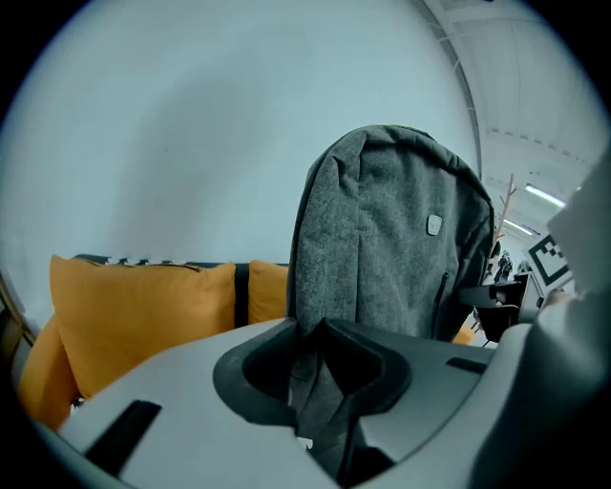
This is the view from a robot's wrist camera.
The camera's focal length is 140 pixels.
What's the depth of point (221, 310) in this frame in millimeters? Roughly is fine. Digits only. 267
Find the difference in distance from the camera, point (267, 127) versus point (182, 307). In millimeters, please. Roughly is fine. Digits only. 88
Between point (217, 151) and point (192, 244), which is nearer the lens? point (217, 151)
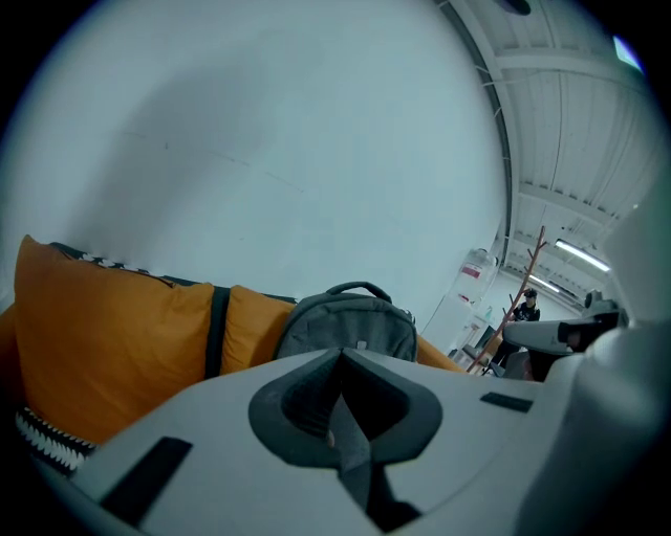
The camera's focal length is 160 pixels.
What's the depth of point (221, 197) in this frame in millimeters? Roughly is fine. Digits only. 292
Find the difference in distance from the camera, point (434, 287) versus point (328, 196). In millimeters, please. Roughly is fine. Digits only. 628
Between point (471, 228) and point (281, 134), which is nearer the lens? point (281, 134)
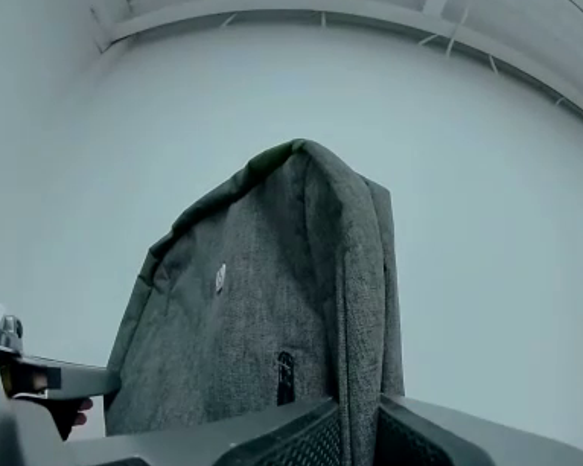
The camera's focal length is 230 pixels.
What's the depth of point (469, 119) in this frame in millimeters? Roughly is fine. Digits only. 860
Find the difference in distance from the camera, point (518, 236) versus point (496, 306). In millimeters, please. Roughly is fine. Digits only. 91
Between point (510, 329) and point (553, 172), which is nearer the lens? point (510, 329)
